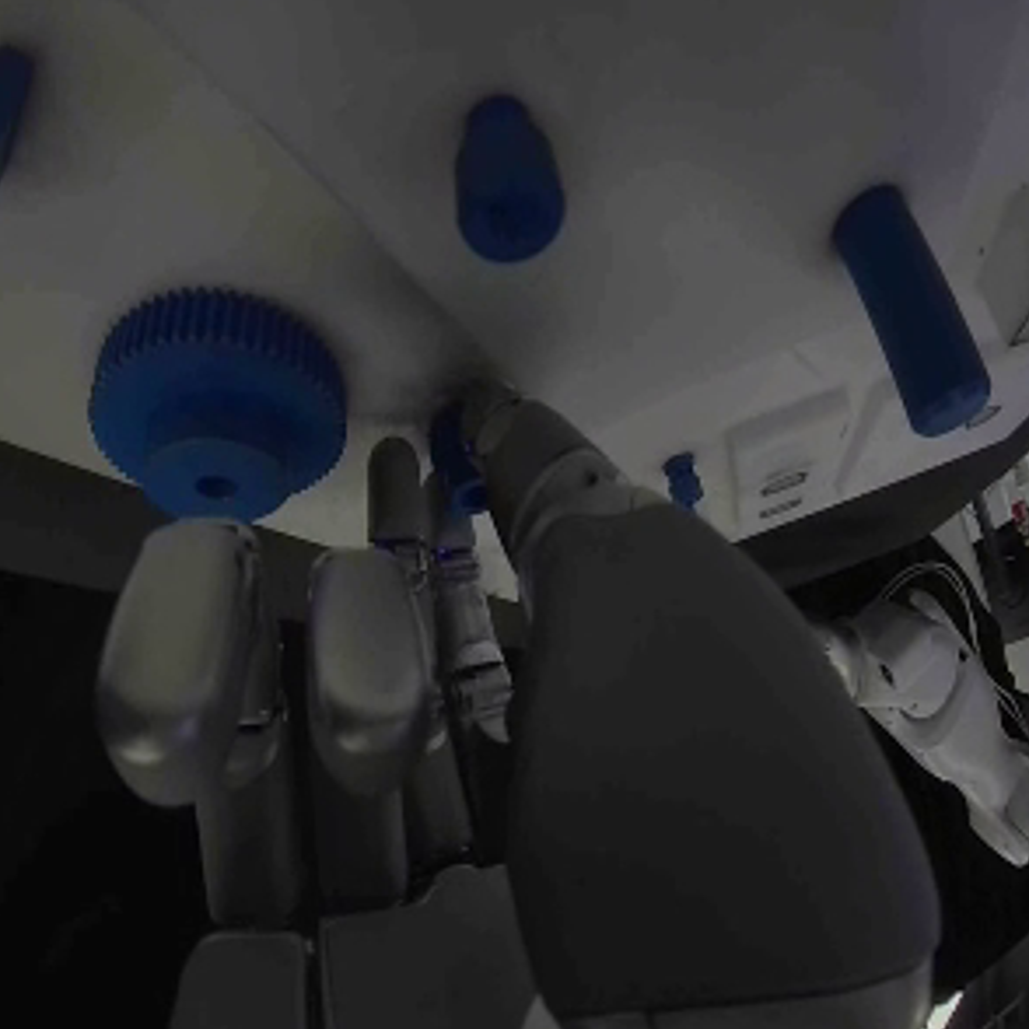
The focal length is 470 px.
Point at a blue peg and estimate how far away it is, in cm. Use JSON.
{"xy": [512, 176], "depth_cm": 4.9}
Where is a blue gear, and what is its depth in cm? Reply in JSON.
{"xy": [215, 393], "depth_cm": 8.1}
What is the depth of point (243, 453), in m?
0.088
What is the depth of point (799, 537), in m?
0.380
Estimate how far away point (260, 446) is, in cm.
8.9
